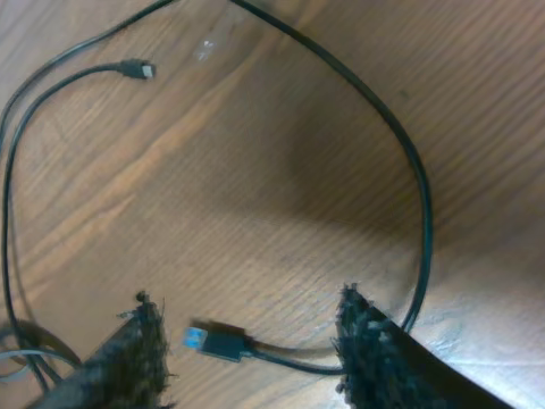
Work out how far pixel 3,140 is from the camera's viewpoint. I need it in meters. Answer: 0.315 m.
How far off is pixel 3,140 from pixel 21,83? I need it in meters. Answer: 0.055 m.
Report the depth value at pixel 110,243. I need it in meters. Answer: 0.261 m.
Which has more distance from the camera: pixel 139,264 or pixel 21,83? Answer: Pixel 21,83.
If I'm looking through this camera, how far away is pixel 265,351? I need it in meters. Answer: 0.215 m.
